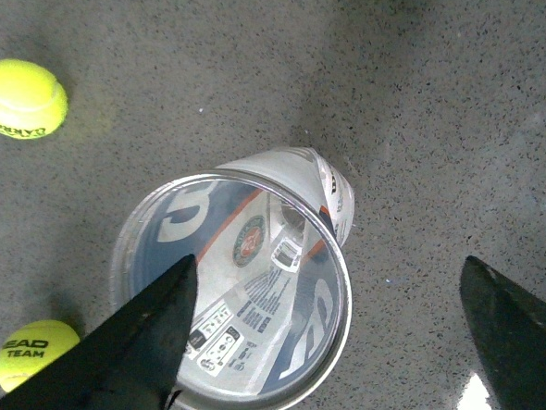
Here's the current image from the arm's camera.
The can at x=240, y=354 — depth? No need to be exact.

15 cm

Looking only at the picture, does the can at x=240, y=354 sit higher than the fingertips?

No

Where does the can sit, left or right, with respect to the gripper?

Left

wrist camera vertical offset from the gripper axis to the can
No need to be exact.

Down 6 cm

